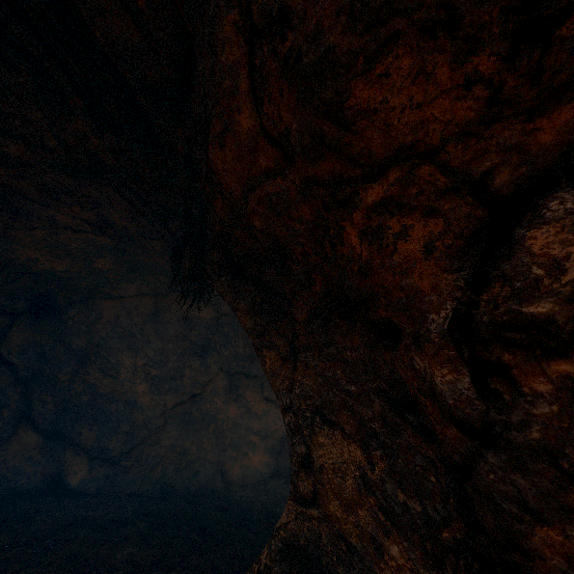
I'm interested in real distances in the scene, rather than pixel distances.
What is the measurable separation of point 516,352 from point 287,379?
93.8 inches

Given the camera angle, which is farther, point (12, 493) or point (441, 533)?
point (12, 493)

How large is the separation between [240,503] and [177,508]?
4.14 feet

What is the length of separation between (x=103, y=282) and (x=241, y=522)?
522 centimetres

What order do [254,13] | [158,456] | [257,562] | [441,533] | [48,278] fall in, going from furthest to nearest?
[158,456]
[48,278]
[257,562]
[441,533]
[254,13]

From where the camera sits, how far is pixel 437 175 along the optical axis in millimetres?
978

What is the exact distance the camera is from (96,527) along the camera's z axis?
16.1ft

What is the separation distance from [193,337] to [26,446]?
12.6 ft

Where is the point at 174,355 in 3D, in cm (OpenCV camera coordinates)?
(-279, 170, 767)

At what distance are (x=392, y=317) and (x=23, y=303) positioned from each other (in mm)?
7427

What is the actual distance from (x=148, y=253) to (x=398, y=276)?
581cm

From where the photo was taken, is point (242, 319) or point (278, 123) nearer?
point (278, 123)

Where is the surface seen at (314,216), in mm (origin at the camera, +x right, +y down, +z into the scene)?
(122, -319, 1403)

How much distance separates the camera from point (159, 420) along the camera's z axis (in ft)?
23.8

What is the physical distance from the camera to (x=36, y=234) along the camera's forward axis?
190 inches

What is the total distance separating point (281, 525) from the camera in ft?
8.84

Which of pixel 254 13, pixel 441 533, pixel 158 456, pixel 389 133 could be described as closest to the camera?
pixel 389 133

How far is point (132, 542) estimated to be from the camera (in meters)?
4.47

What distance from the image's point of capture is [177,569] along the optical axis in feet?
12.9

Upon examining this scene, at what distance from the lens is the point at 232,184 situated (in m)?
1.80

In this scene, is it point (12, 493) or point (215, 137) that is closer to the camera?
point (215, 137)

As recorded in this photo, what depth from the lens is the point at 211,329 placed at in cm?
814

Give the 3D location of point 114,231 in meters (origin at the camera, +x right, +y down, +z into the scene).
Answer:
(-2.94, -0.95, 5.29)
